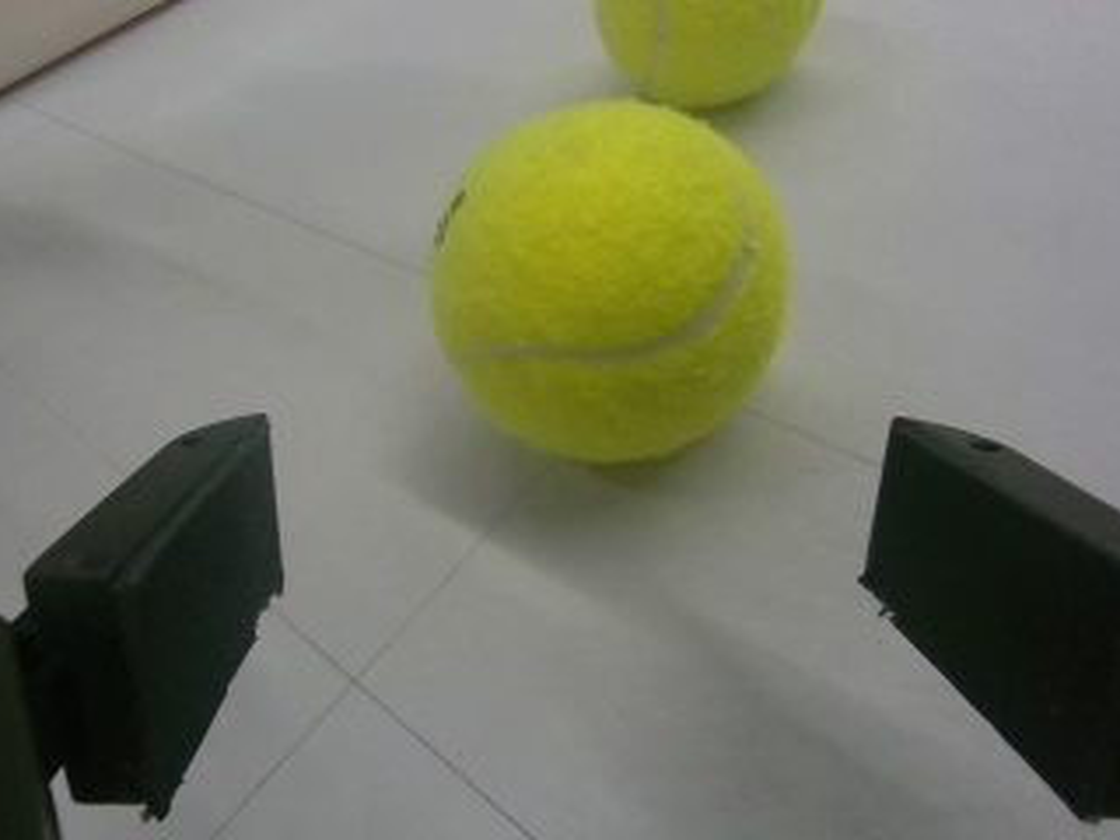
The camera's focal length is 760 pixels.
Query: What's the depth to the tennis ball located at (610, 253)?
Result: I'd say 11.5 centimeters.
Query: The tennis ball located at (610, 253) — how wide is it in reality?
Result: It measures about 6.0 centimeters.
